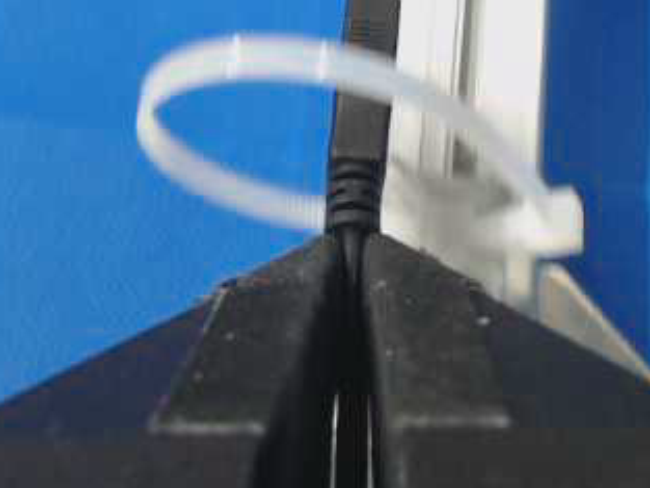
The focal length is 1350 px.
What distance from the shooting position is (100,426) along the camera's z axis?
0.08m

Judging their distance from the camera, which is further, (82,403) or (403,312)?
(403,312)

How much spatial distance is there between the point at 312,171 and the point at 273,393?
148 mm

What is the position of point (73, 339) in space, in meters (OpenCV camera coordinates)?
(-0.041, 0.016, 0.224)

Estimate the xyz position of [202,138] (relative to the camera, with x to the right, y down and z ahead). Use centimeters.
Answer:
(-2.2, -1.9, 24.0)

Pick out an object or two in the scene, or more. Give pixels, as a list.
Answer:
- thin black wire (364, 92)

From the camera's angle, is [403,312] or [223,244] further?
[223,244]

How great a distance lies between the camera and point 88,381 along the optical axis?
0.307 feet

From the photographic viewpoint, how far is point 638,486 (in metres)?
0.07

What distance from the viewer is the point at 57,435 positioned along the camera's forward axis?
8.2cm

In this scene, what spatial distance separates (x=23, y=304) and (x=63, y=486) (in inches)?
6.12

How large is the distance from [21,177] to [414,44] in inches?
2.89

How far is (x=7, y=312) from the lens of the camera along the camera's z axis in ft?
0.74

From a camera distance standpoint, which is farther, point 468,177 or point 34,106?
point 34,106

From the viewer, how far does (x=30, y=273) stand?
0.23 meters

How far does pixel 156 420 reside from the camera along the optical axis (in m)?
0.09

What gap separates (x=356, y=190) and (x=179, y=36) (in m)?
0.10

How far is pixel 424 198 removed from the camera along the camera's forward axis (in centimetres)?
19.5
